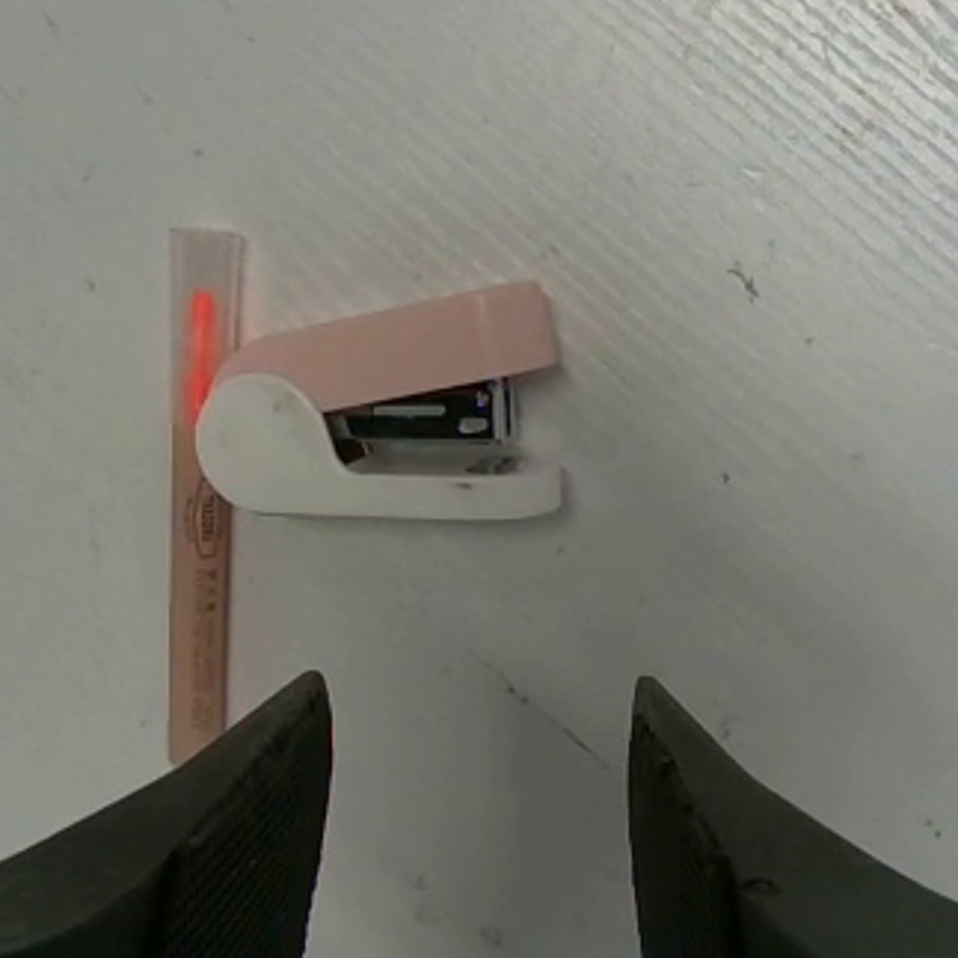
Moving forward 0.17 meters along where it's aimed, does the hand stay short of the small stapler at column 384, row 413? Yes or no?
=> no
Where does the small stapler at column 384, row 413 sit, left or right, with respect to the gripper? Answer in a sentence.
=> Relative to the gripper, the small stapler at column 384, row 413 is on the left.
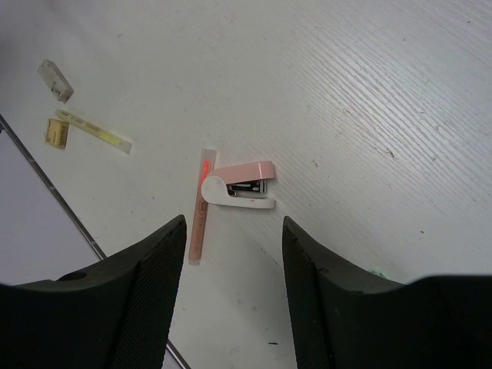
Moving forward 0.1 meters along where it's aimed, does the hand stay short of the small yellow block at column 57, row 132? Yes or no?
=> yes
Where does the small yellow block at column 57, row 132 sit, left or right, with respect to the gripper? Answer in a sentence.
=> Relative to the gripper, the small yellow block at column 57, row 132 is on the left.
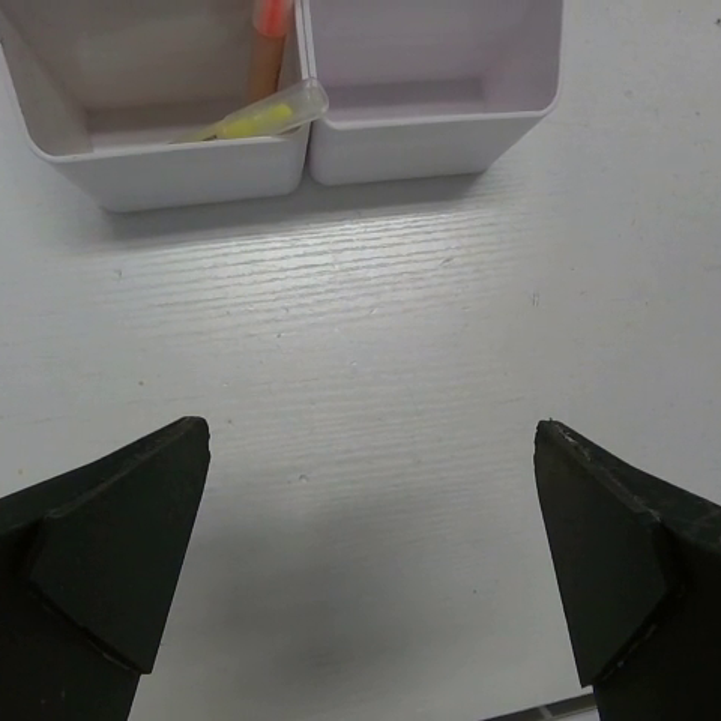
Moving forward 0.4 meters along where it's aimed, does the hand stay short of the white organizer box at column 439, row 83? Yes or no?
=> no
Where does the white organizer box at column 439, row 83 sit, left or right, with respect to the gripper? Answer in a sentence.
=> Relative to the gripper, the white organizer box at column 439, row 83 is on the right.
